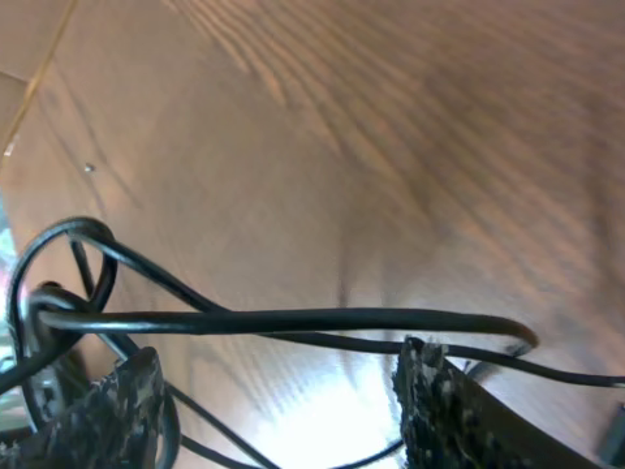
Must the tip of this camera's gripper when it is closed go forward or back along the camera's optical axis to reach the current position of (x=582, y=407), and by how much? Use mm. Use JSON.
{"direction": "forward", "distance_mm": 120}

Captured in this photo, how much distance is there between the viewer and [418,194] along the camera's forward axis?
0.899 ft

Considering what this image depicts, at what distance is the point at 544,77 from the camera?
24.4 centimetres

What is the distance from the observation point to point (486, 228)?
24.9 centimetres

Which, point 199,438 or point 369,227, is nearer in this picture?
point 369,227

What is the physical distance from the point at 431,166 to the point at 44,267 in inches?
21.31

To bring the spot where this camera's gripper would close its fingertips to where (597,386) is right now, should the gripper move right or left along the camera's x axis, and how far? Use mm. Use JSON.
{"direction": "right", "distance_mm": 143}

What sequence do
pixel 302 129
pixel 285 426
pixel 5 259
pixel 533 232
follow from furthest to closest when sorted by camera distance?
pixel 5 259, pixel 302 129, pixel 285 426, pixel 533 232

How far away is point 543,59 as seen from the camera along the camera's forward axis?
0.245m

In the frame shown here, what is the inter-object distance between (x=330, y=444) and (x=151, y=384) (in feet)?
0.753

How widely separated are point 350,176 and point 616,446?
0.660ft

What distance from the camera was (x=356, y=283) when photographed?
0.947ft

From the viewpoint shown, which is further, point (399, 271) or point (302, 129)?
point (302, 129)

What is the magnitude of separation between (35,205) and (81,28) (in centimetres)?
27.9

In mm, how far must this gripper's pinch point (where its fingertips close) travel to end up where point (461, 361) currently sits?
181

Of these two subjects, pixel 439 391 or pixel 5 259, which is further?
pixel 5 259

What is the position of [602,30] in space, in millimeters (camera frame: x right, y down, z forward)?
(149, -105, 232)

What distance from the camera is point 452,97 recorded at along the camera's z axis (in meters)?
0.271

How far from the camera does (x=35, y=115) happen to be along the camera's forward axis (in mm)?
657

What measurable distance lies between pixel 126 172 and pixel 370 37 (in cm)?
31.1

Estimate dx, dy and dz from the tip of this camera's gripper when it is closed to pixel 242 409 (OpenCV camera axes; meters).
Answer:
(-0.045, 0.103, 0.233)

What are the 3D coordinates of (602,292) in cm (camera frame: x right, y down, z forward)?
(13.8, 2.8, 21.6)

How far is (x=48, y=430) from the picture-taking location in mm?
57

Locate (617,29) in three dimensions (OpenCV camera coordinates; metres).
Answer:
(0.154, -0.104, 0.229)

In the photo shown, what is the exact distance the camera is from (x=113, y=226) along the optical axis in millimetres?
472

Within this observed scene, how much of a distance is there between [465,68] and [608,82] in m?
0.074

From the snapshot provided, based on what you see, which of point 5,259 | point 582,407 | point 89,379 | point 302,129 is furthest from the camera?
point 5,259
